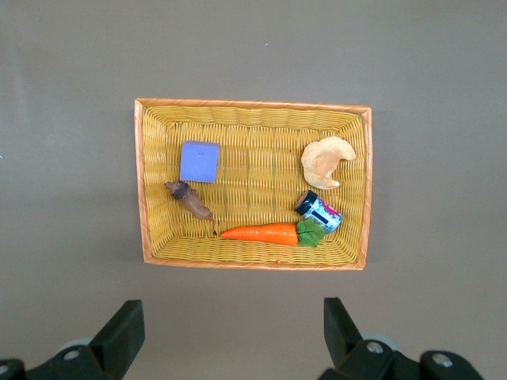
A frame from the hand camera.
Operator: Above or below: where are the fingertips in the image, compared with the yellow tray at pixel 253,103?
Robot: Below.
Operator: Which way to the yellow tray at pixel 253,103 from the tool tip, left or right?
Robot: Right.
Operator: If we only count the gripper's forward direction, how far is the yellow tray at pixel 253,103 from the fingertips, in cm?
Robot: 34.5 cm.
